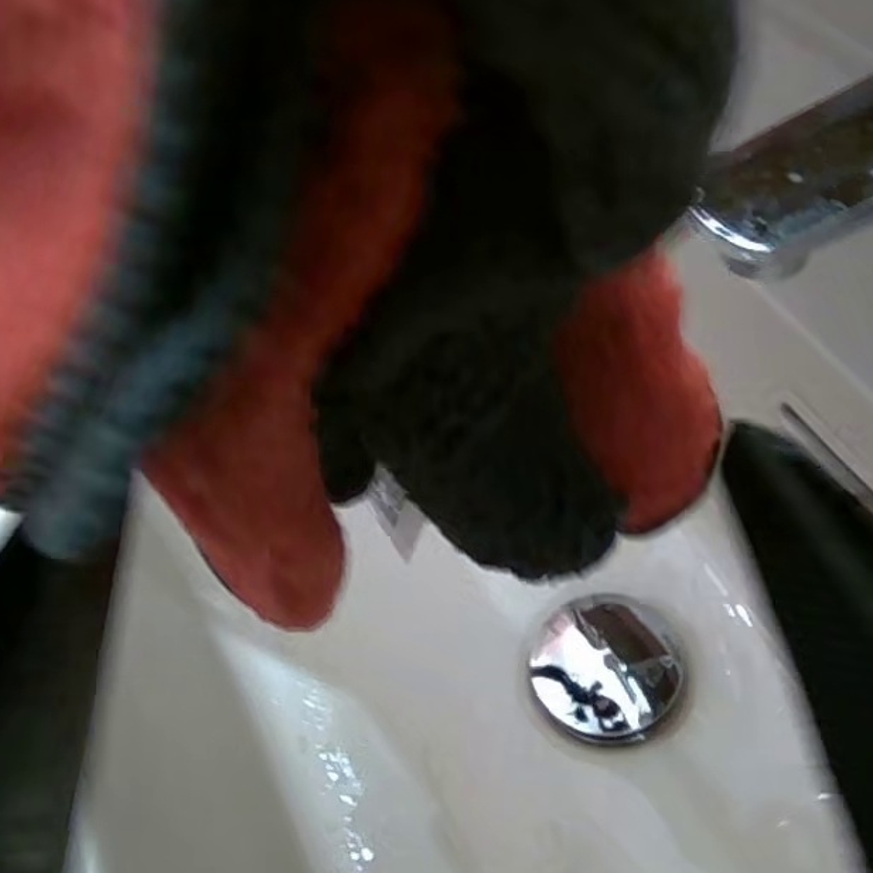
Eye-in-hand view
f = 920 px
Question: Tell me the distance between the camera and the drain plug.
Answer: Approximately 0.419m.

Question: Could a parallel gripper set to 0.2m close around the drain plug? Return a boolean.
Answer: True

